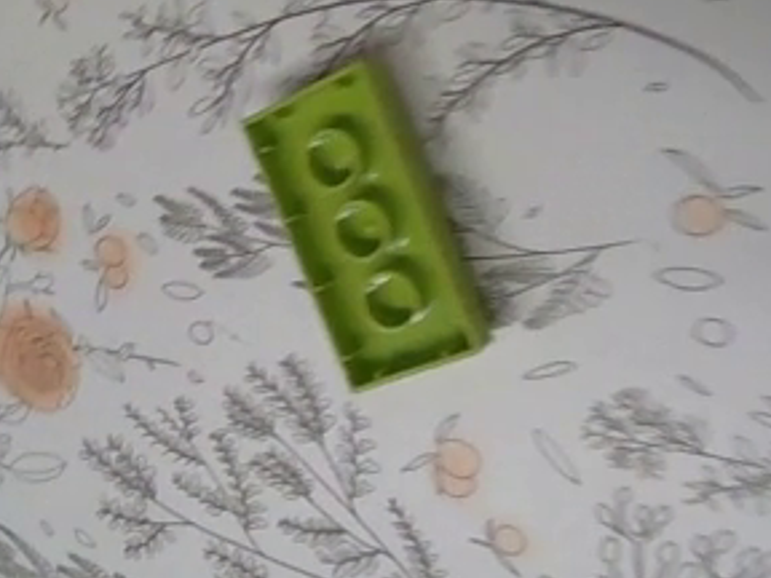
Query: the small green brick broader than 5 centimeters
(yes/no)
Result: No.
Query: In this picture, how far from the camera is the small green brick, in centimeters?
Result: 22.3
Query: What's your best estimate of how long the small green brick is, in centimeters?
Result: 6.4
